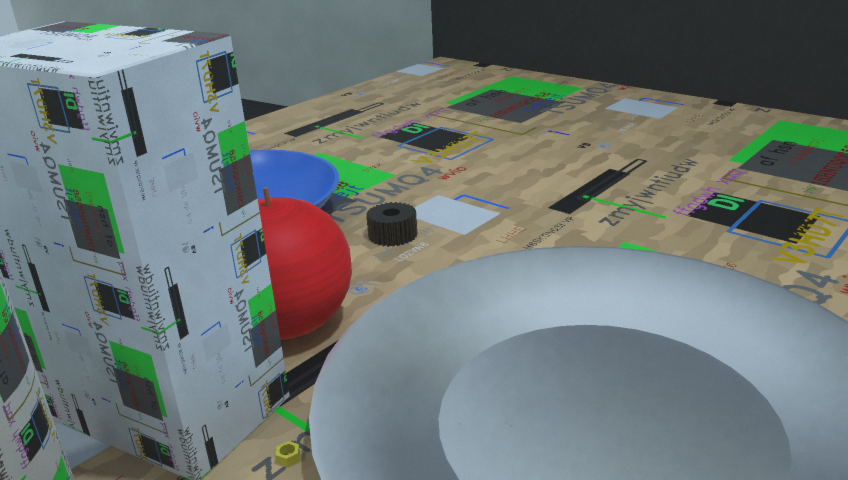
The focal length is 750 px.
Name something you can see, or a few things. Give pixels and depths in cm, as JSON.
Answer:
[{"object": "box", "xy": [137, 239], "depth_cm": 26.6}]

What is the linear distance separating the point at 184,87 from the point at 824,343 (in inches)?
12.19

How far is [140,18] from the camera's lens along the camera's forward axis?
3.943 meters

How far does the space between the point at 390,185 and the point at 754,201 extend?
273 mm

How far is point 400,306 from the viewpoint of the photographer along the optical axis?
15.75 inches

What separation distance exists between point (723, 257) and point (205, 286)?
0.324 meters

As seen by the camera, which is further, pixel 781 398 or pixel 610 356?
pixel 610 356

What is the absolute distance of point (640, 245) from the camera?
0.491 meters

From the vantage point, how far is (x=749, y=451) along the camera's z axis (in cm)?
31.5

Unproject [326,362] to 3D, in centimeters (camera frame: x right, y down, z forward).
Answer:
(-4.6, 5.8, 35.4)

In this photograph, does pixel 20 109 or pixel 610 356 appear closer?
pixel 20 109

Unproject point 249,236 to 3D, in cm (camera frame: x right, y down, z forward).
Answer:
(-7.4, -0.1, 32.0)

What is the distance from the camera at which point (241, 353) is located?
32.9cm

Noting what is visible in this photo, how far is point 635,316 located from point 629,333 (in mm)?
14

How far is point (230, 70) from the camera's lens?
292 mm

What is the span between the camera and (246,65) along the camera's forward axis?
3.637m

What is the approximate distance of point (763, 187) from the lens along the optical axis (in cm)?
56.3

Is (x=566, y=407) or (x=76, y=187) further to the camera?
(x=566, y=407)
